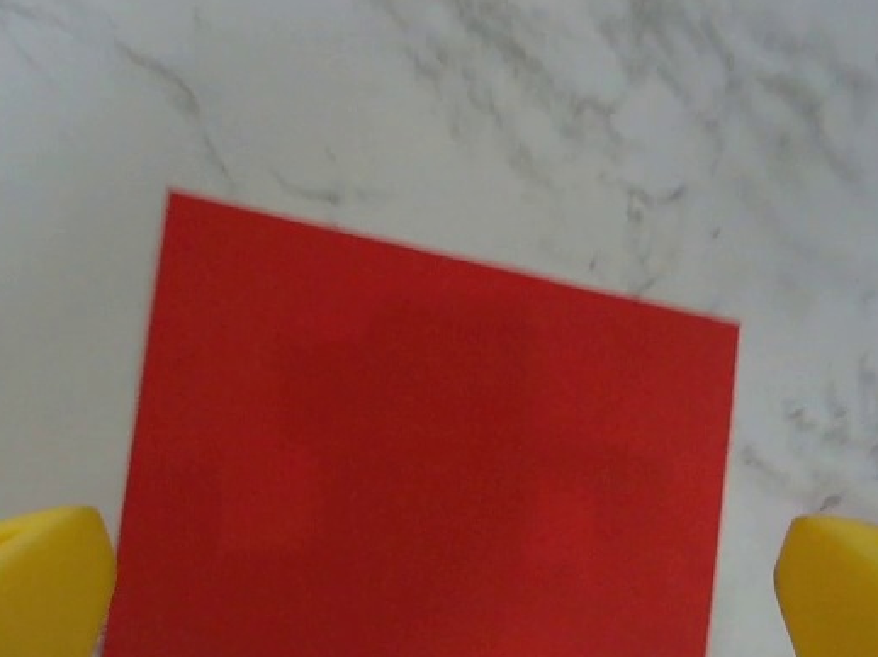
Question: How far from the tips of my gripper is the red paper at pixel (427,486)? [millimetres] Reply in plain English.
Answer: Straight-line range from the fingertips to the red paper at pixel (427,486): 82 millimetres.

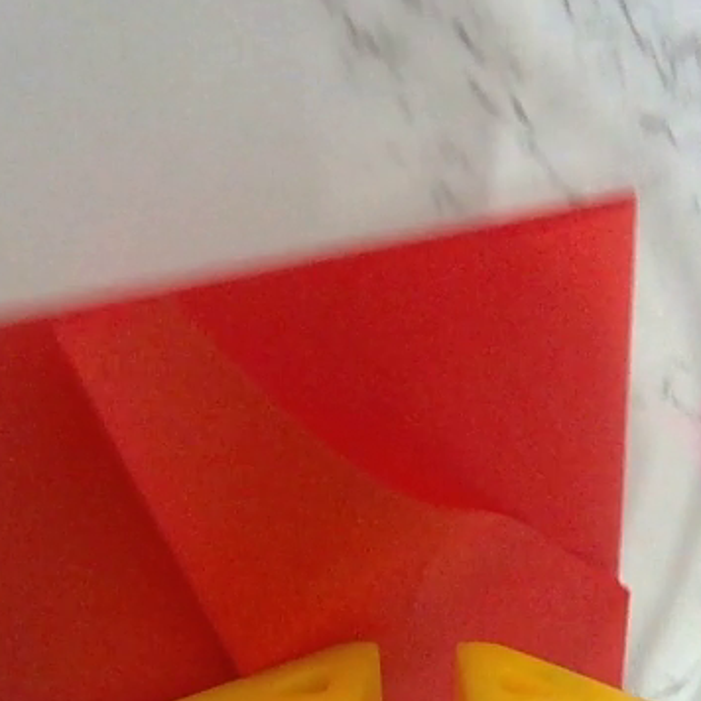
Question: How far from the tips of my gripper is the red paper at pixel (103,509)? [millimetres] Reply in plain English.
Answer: Straight-line range from the fingertips to the red paper at pixel (103,509): 47 millimetres.

